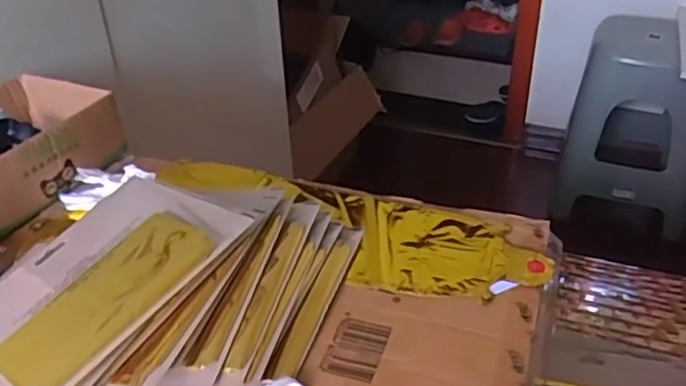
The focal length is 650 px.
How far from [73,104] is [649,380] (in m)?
0.79

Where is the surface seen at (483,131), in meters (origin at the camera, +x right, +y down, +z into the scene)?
(0.571, -0.246, 2.579)

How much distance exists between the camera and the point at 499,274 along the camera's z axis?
0.55 metres

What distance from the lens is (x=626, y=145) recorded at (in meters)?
2.25

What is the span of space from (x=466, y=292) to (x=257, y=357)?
0.18 metres

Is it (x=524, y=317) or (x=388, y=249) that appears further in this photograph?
(x=388, y=249)

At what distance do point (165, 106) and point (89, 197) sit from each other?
924mm

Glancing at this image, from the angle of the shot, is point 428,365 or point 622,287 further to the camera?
point 622,287

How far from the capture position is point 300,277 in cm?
52.0

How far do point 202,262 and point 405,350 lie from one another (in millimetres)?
161

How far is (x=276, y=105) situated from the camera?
1623 mm

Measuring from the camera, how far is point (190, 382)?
444 mm

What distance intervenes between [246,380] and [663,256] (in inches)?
79.57

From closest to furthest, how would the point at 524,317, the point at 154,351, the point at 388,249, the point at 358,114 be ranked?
the point at 154,351 < the point at 524,317 < the point at 388,249 < the point at 358,114

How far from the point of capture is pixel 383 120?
238.2 centimetres

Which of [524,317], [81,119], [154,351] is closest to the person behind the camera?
[154,351]

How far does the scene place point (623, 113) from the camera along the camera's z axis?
7.170ft

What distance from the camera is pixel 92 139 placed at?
699mm

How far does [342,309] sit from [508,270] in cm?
14.8

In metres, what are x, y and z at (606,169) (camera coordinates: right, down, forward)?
(0.827, -0.074, 1.974)

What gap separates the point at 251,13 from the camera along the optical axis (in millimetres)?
1411

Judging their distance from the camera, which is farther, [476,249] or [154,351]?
[476,249]

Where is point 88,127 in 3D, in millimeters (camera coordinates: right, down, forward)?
(-256, -66, 688)
